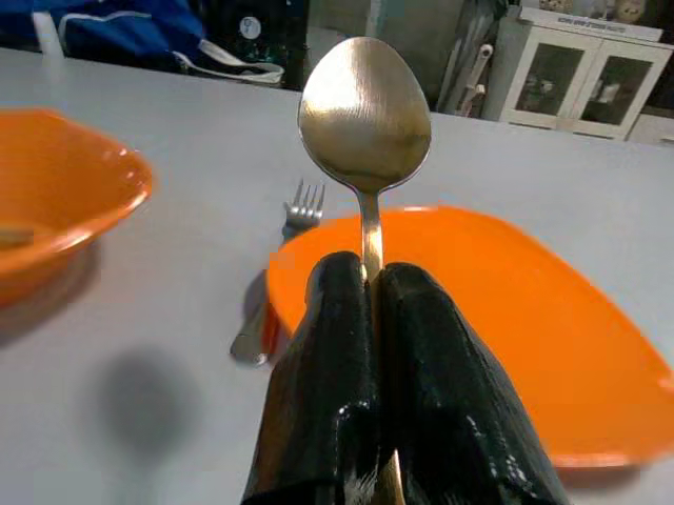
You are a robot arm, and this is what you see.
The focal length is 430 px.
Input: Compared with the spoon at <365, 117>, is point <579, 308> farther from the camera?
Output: Yes.
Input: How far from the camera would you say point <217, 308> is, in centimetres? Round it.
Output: 24 cm.
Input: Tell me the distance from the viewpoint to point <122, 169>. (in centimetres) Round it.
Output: 25 cm.
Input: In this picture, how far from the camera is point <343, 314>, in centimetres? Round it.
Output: 7 cm.
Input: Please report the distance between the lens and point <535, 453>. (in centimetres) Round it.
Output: 6 cm.
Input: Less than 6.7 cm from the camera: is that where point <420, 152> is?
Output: No.
